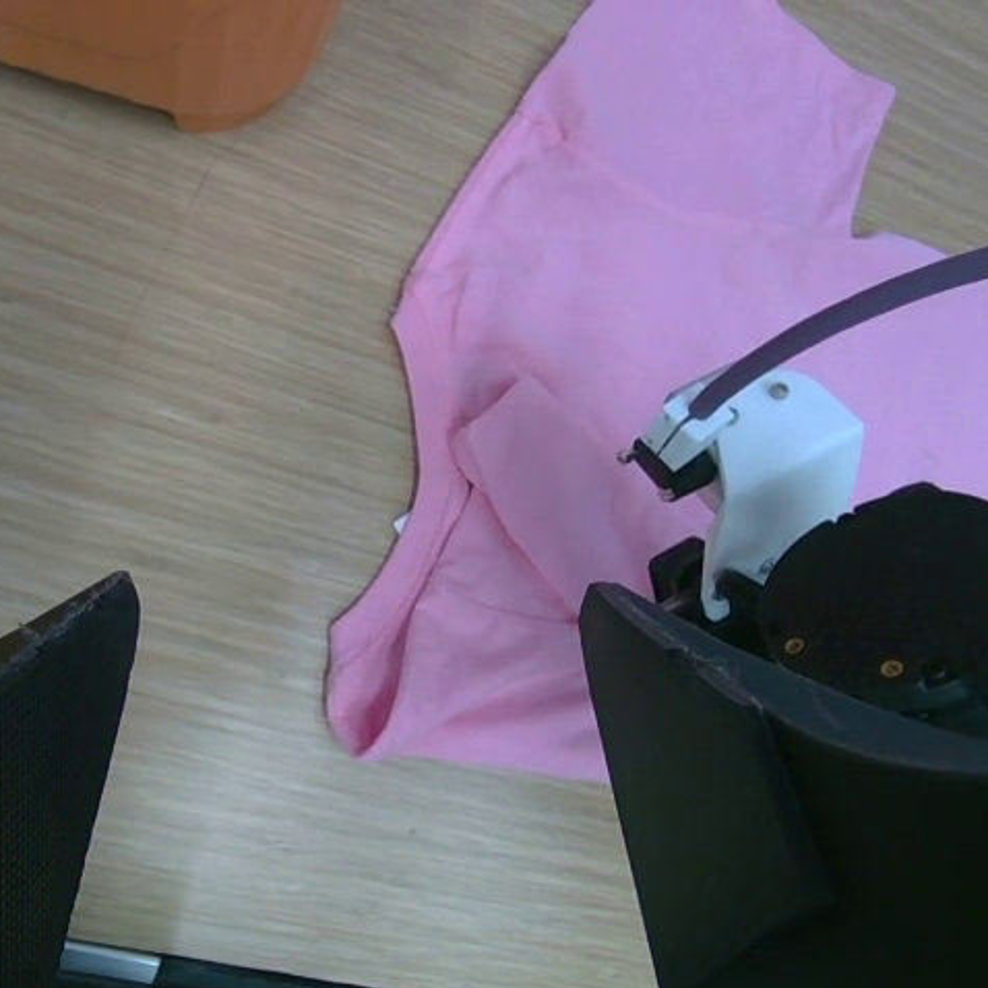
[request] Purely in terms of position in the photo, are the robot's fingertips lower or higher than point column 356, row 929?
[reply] Higher.
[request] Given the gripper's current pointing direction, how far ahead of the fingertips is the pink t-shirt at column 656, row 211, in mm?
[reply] 310mm.
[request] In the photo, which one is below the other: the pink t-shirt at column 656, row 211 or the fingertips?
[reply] The fingertips.
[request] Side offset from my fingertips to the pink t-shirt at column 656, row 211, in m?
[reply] Right by 0.151m.
